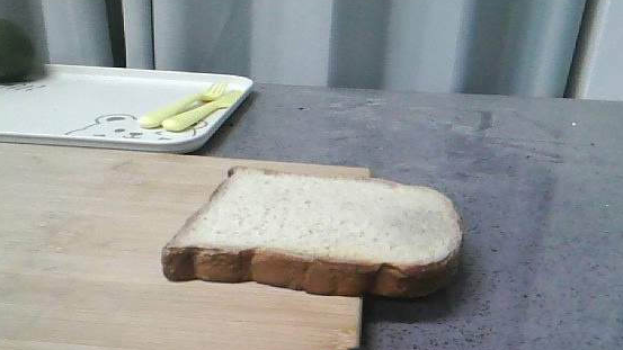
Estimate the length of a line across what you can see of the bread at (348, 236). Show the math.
True size ≈ 13.4 cm
Edge pixels: (186, 222), (459, 246)
Size in the image = √((459 − 186)² + (246 − 222)²) = 274 px
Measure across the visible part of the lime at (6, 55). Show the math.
True size ≈ 6.6 cm
Edge pixels: (6, 19), (6, 81)
Size in the image = 81 − 19 = 62 px
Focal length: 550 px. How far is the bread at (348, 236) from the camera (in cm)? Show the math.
Depth = focal length × true size ÷ size in the image = 550 × 13.4 ÷ 274 = 26.9 cm
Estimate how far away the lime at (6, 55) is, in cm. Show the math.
Depth = focal length × true size ÷ size in the image = 550 × 6.6 ÷ 62 = 58.5 cm
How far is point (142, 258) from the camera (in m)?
0.28
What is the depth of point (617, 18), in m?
0.64
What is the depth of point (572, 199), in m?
0.41
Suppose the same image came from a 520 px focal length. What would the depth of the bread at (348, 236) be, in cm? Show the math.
Depth = focal length × true size ÷ size in the image = 520 × 13.4 ÷ 274 = 25.4 cm
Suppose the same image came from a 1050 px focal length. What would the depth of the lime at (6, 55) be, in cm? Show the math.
Depth = focal length × true size ÷ size in the image = 1050 × 6.6 ÷ 62 = 111.8 cm
